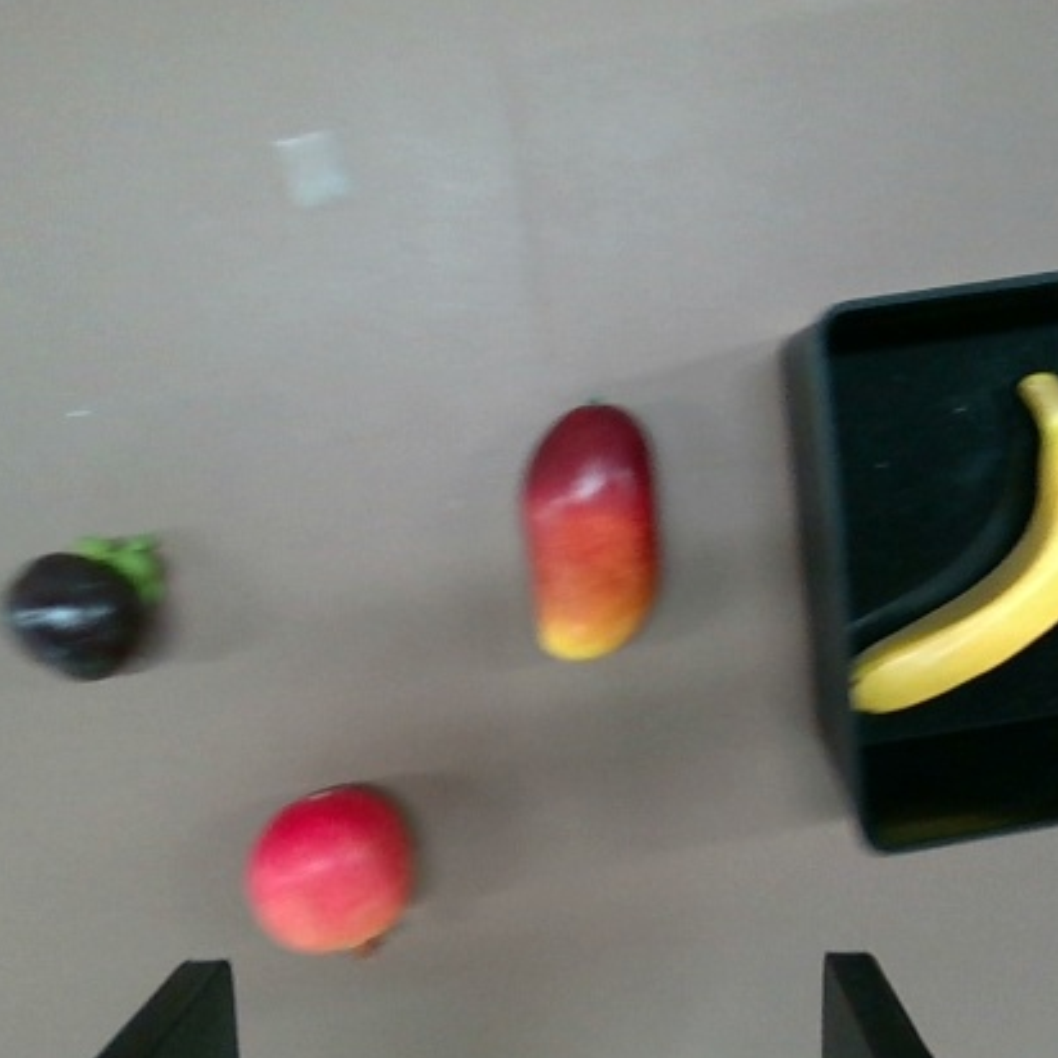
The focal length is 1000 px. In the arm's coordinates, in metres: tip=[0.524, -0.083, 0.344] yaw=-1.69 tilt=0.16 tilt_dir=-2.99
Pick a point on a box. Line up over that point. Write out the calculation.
Box: pixel (835, 643)
Where the gripper would land: (546, 580)
Offset right in the image ≈ 0.125 m
Offset up in the image ≈ -0.025 m
Image right, in the arm's axes = (cos(yaw), sin(yaw)) = (cos(-1.69), sin(-1.69)) = (-0.119, -0.993)
Image up, in the arm's axes = (-sin(yaw), cos(yaw)) = (0.993, -0.119)
Move = offset right × image right + offset up × image up = 0.125 × (-0.119, -0.993) + (-0.025) × (0.993, -0.119) = (-0.040, -0.121) m
New position = tip + move = (0.524, -0.083) + (-0.040, -0.121) = (0.484, -0.204) m
Distance to move = √((-0.040)² + (-0.121)²) = 0.127 m
Lined up to begin with (within 0.02 m)? 0.127 ≥ 0.02, so no
